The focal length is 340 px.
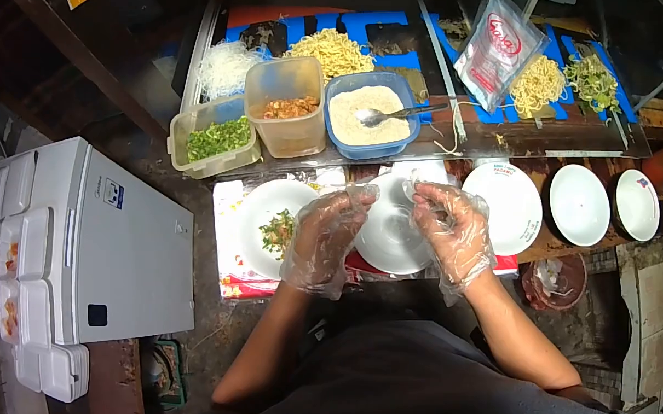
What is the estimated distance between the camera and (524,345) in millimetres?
325

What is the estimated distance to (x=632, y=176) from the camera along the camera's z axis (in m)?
0.523

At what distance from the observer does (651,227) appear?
0.495 meters

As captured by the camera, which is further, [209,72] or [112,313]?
[112,313]

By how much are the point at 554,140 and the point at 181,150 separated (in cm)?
58.9

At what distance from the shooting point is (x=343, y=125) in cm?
45.3

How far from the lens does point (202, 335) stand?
137.6cm

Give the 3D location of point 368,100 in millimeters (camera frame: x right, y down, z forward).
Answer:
(52, -153, 467)

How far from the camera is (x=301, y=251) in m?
0.378

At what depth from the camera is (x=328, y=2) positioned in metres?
0.631

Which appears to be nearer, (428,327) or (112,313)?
(428,327)

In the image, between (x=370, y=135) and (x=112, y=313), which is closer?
(x=370, y=135)

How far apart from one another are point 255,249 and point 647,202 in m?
0.839

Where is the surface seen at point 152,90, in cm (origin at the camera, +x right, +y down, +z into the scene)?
(-24.6, -15.9, 39.7)

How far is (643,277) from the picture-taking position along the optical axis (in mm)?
765

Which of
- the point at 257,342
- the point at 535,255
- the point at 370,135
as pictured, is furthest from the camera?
the point at 535,255

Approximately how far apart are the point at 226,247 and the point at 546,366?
51.7 cm

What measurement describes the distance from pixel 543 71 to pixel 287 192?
0.486 m

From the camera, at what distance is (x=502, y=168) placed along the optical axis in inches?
20.94

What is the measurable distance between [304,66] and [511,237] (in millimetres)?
438

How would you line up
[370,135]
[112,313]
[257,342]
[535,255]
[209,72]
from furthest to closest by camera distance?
1. [112,313]
2. [535,255]
3. [209,72]
4. [370,135]
5. [257,342]

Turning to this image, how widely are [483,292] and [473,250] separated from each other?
0.053 meters

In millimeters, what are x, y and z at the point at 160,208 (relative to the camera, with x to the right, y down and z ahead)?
(-670, 5, 1202)
